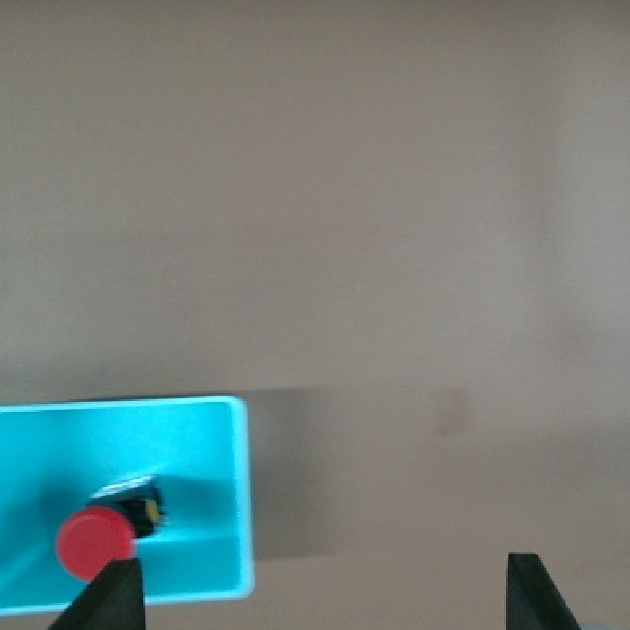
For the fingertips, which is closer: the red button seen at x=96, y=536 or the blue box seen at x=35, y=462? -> the red button
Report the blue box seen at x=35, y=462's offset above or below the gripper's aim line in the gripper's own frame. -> down 3.5 cm
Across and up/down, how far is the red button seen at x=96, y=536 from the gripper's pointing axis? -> left 12.9 cm and down 5.3 cm
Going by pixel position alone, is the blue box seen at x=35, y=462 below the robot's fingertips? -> no
